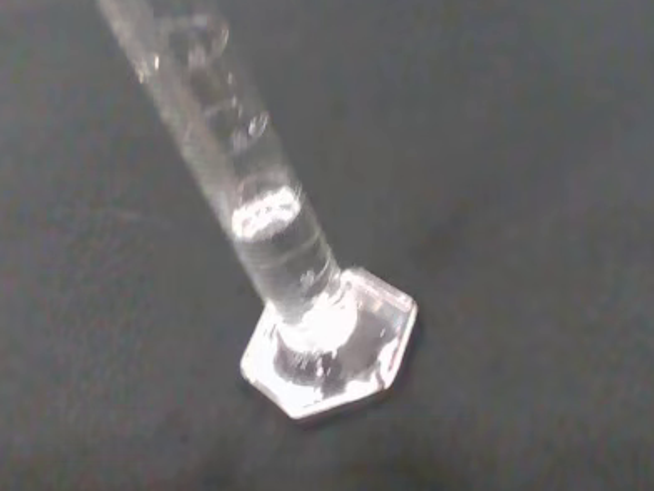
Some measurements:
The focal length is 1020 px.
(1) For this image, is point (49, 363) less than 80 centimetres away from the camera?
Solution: Yes
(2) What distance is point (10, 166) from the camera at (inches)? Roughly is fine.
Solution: 19
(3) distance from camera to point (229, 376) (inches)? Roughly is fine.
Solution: 14
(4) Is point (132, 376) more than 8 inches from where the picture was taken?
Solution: Yes
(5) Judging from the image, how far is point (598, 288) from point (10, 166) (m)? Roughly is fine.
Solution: 0.29
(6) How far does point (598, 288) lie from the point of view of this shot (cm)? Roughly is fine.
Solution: 33
